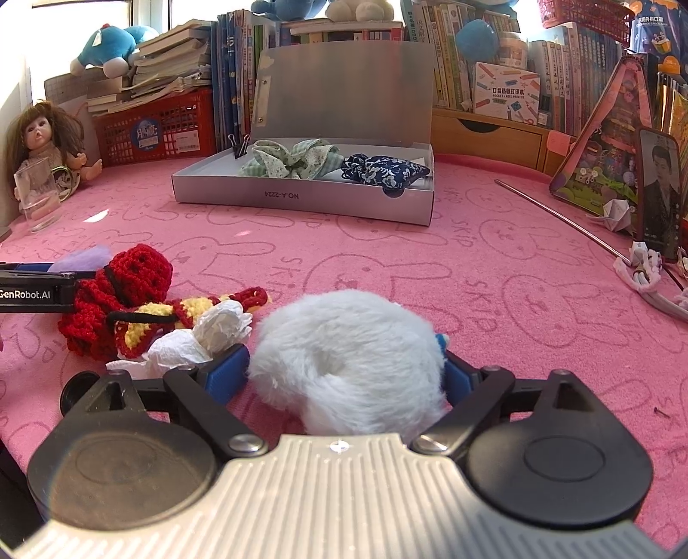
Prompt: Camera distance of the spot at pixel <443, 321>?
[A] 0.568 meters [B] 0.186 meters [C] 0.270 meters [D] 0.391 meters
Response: B

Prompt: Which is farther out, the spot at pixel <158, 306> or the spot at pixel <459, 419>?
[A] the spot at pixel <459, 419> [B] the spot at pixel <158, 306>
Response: B

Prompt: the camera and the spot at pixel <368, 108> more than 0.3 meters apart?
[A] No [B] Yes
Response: B

